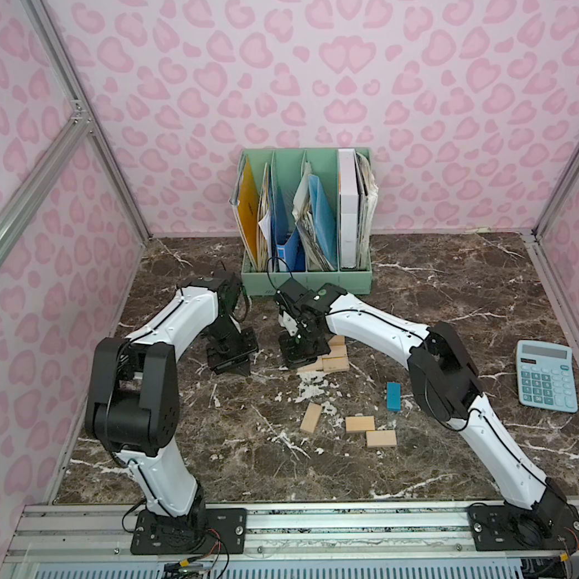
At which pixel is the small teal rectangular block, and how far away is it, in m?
(394, 391), 0.916 m
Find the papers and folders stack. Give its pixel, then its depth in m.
(293, 218), 0.957 m
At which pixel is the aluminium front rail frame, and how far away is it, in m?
(63, 538), 0.752 m
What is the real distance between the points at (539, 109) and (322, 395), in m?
0.839
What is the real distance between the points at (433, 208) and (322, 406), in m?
0.652
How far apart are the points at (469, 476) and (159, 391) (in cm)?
63.8
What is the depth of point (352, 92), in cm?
95.5
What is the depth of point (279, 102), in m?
0.972
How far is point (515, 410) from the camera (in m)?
0.897
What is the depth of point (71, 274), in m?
0.940
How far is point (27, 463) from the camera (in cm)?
80.0
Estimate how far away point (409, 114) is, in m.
0.998
